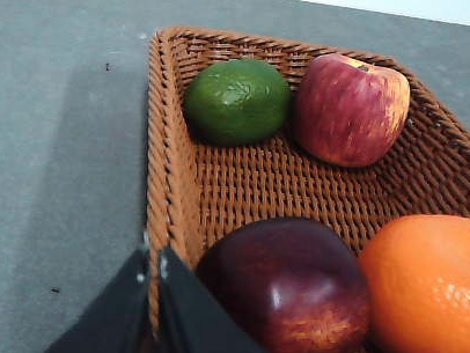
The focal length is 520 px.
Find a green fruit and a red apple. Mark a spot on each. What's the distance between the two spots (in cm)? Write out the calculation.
Green fruit: at (237, 100), depth ≈ 33.3 cm
Red apple: at (350, 109), depth ≈ 32.7 cm
Difference in the image plane ≈ 6.9 cm
Depth difference = 33.3 - 32.7 = 0.6 cm
Distance = √(difference in the image plane² + depth difference²) = √(6.9² + 0.6²) = 6.9 cm
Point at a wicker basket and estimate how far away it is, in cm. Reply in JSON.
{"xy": [206, 189], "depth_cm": 32.1}
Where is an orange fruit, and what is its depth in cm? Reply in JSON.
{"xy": [438, 271], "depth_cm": 21.0}
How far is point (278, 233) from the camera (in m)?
0.209
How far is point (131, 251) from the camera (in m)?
0.286
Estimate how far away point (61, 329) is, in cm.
24.0
